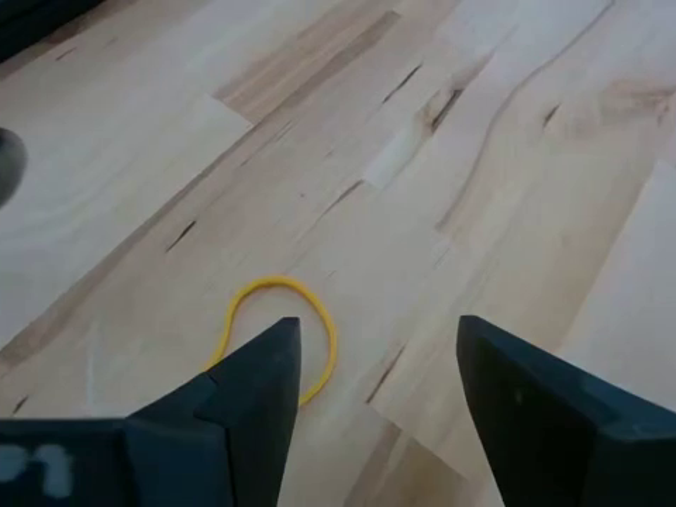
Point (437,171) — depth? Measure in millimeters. 170 millimeters
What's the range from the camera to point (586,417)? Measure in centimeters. 6.1 centimeters
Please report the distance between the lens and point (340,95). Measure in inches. 7.3 inches
